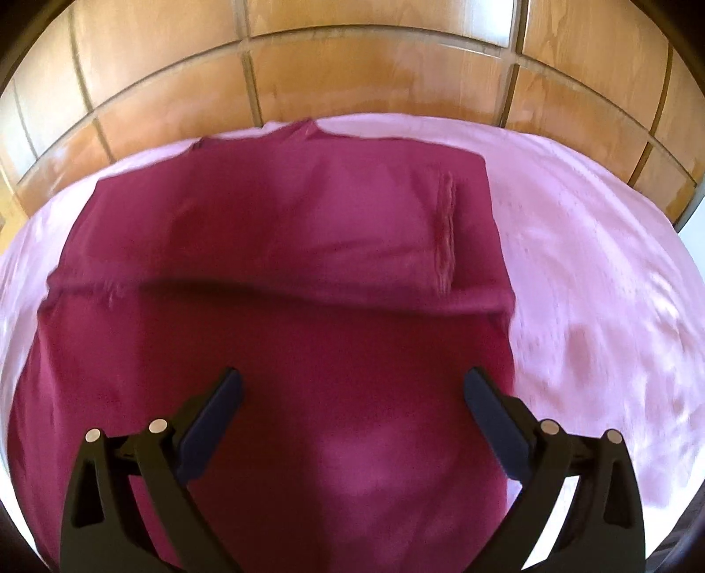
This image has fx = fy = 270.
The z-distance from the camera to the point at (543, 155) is 27.0 cm.
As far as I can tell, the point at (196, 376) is 11.9 cm from the camera.
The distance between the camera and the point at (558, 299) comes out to 15.3 cm.
